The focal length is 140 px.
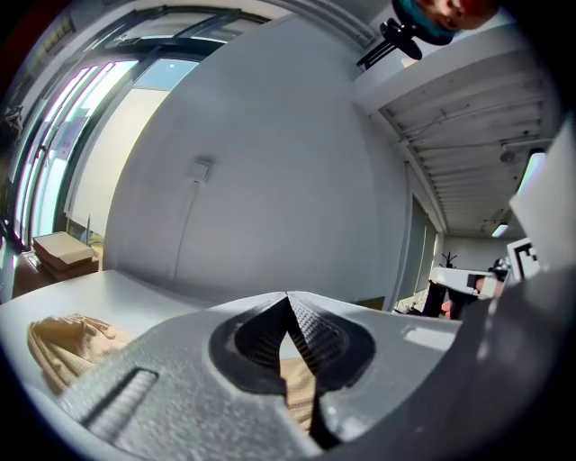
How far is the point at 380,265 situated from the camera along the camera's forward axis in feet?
3.462

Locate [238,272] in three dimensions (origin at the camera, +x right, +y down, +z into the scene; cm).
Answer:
(-22.3, 19.7, 57.1)

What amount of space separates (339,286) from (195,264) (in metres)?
0.838

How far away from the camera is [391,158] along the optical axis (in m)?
1.199

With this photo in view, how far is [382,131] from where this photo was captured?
1.127 m

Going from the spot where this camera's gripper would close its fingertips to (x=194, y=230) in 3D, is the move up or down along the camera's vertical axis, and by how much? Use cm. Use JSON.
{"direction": "up", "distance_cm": 4.7}

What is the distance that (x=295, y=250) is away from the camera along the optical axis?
69.0 cm

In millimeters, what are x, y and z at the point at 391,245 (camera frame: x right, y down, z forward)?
(1014, 167, 1146)

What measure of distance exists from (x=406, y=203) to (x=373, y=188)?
0.849 m

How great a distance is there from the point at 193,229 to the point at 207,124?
495 millimetres

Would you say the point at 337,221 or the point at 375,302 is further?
the point at 375,302

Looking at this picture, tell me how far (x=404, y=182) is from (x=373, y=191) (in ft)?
2.909

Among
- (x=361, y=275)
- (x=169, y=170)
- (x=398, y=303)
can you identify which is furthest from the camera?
(x=398, y=303)

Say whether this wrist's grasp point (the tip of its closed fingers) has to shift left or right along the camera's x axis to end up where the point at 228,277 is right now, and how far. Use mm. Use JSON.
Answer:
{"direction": "left", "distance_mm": 272}

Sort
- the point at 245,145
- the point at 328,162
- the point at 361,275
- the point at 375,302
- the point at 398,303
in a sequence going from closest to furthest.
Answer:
the point at 245,145
the point at 328,162
the point at 361,275
the point at 375,302
the point at 398,303

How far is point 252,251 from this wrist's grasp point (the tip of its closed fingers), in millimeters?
520

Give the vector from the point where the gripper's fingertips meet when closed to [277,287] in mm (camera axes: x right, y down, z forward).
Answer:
(-60, 244, 537)

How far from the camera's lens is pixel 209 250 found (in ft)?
1.715

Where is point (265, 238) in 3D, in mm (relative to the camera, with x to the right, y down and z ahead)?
(-103, 45, 626)

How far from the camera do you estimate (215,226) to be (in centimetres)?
53.5

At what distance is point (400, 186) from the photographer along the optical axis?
1.270 meters

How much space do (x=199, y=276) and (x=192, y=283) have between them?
0.144 ft

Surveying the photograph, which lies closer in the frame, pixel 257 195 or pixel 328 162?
pixel 257 195

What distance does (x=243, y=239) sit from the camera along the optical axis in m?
0.584

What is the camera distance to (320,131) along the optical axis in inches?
29.89

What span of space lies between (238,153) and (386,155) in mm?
1448

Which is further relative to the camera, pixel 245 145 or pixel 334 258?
pixel 334 258
